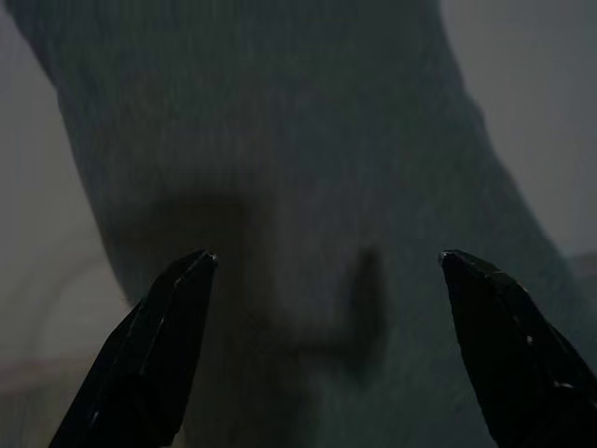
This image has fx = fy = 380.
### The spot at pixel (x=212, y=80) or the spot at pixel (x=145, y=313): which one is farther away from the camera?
the spot at pixel (x=212, y=80)

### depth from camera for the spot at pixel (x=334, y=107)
around 0.179 meters

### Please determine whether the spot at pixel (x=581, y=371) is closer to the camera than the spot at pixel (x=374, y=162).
yes

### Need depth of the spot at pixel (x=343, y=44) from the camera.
around 0.188 meters

